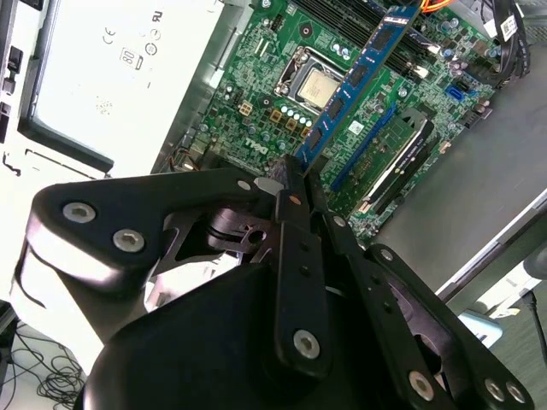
Input: Could you check which is nearer to the camera, the surface at [326, 252] or the black memory sockets at [400, 63]?
Output: The surface at [326, 252].
Input: What is the Euclidean distance between the black memory sockets at [400, 63] and the green motherboard at [257, 112]? Round it. Don't use digits.
Output: Fourteen centimetres.
Input: Looking at this photo, what's the depth of the green motherboard at [257, 112]? Round it. Don't use digits.
Output: Thirty-five centimetres.
Input: how far the surface at [231, 301] from the surface at [326, 252]
Round it. Don't use digits.
Output: Five centimetres.
Input: Please identify which of the surface at [231, 301] and the surface at [426, 180] is nearest the camera.
Output: The surface at [231, 301].
